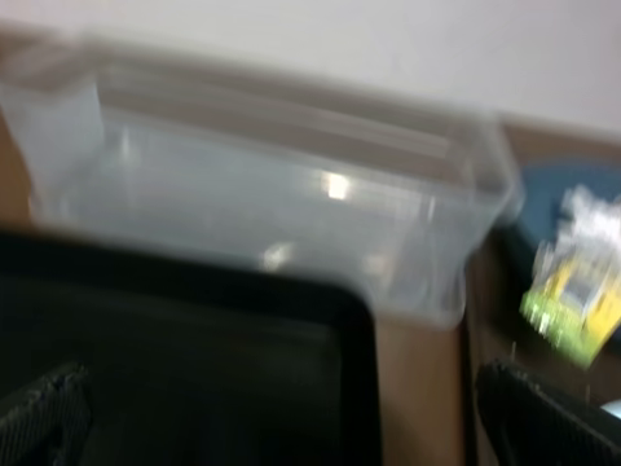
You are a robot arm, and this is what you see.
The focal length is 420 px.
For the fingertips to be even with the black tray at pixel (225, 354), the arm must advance 12.1 cm.
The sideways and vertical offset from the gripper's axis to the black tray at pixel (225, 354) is 3.3 cm left and 10.1 cm down.
